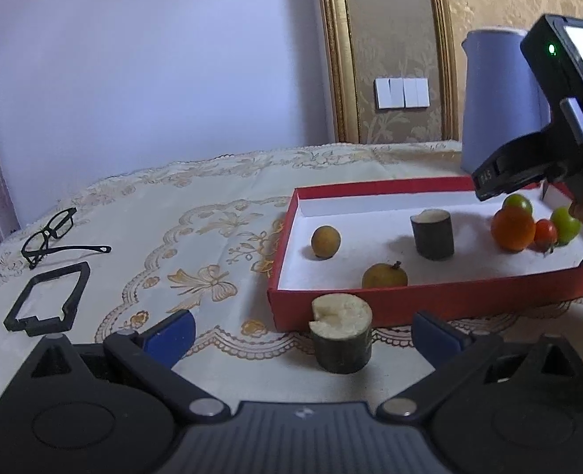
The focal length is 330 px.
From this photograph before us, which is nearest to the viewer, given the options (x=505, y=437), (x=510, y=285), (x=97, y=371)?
(x=505, y=437)

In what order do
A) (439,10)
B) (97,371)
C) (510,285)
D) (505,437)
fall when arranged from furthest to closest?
(439,10) > (510,285) > (97,371) > (505,437)

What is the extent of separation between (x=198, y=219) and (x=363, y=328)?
0.973 feet

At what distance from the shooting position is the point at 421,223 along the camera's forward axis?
9.73 inches

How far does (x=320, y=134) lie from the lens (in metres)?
0.977

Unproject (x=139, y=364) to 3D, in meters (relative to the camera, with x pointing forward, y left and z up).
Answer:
(0.076, 0.040, -0.034)

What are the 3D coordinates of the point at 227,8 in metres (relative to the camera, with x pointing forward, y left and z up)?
(0.786, 0.194, 0.668)

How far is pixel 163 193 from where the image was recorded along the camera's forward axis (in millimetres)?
530

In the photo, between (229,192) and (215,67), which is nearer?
(229,192)

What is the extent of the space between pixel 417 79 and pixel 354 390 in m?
0.937

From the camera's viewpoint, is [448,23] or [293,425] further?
[448,23]

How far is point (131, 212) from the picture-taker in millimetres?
467

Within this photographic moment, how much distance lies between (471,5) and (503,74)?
2.564 feet

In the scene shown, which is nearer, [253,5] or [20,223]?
[253,5]

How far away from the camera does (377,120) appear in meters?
0.888

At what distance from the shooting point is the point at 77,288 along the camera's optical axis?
0.269 meters

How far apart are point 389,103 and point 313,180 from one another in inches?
21.72

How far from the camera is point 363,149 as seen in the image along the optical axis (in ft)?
2.073

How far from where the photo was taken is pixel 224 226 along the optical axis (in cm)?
36.8

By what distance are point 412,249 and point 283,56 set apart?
0.814 m

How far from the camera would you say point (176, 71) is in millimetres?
848

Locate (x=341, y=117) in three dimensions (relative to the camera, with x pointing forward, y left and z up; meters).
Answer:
(0.865, -0.137, 0.331)

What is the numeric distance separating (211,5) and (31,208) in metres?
0.944
